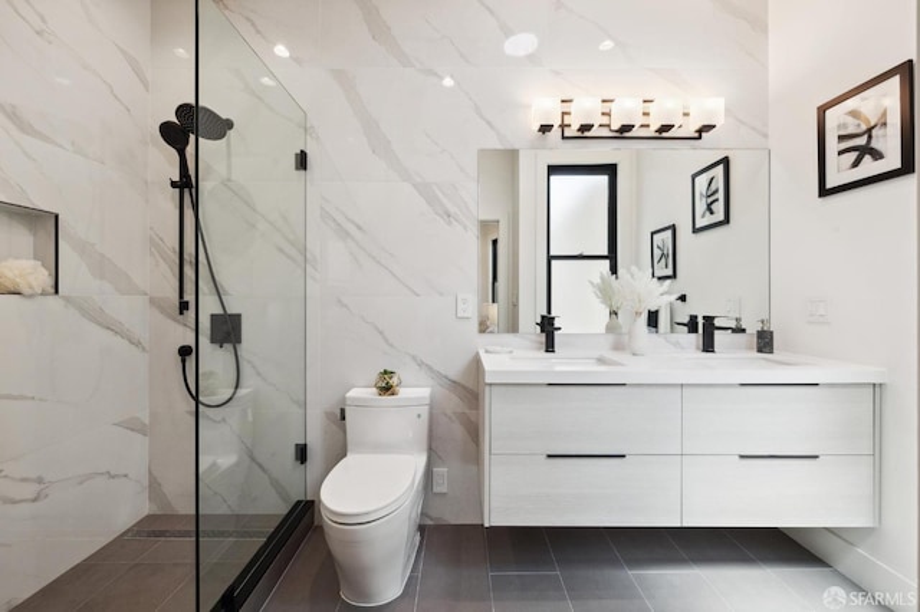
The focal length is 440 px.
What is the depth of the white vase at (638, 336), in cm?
207.2
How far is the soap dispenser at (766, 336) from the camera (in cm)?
208.8
